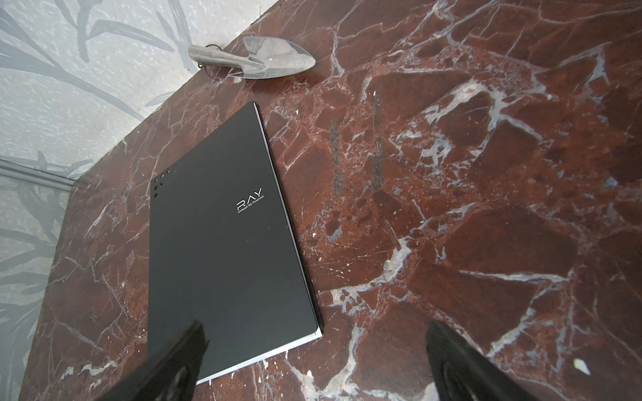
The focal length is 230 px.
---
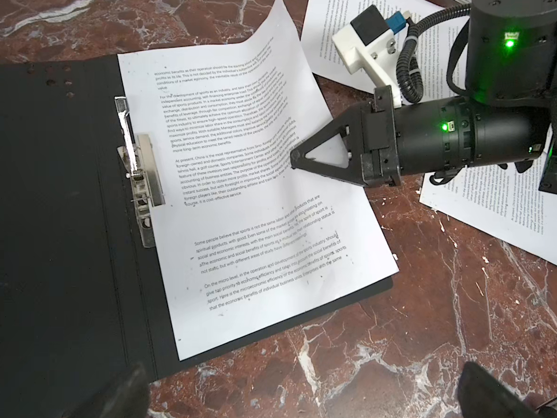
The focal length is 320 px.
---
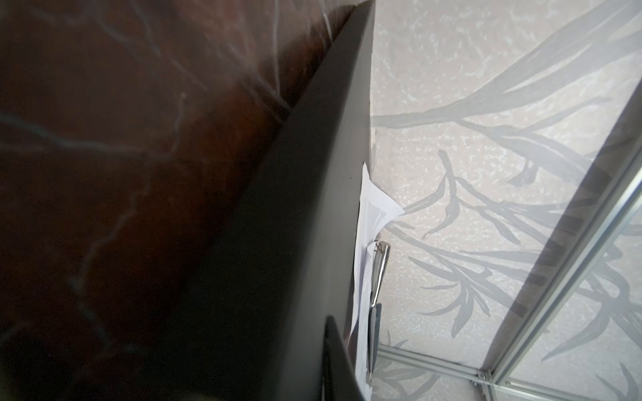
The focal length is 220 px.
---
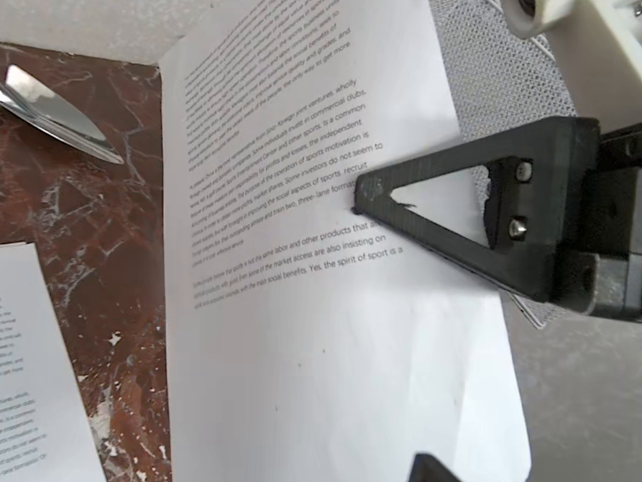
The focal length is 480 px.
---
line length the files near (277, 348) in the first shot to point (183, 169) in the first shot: 11.9 inches
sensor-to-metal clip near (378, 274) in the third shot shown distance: 20.5 inches
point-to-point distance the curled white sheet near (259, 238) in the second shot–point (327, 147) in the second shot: 4.2 inches
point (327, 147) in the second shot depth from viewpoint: 11.9 inches
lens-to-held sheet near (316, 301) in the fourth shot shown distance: 9.3 inches
